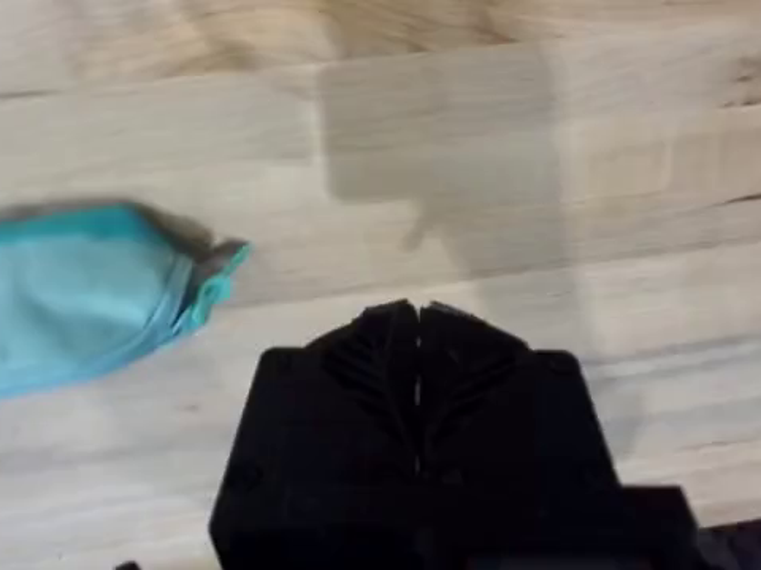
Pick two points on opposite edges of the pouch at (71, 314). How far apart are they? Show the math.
True size ≈ 8.6 cm
Opposite edges: (57, 212), (80, 378)
Size in pixels = √((80 - 57)² + (378 - 212)²) = 168 px
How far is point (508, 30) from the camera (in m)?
0.28
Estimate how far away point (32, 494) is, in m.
0.41
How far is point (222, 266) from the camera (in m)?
0.33
